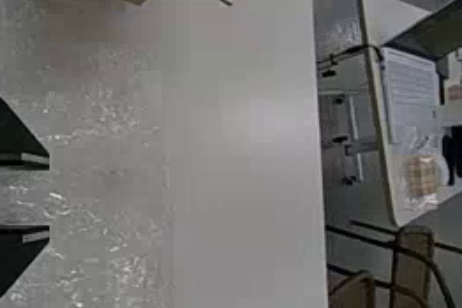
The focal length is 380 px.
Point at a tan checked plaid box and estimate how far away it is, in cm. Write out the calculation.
Pixel: (422, 175)
Edges: (422, 157), (422, 196)
Size in pixels = 196 - 157 = 39 px
Physical size ≈ 10.1 cm
Distance = focal length * physical size / size in pixels = 380 * 10.1 / 39 = 98.4 cm
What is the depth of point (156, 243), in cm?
34.4
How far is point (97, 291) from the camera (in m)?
0.306
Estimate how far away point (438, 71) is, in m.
1.243
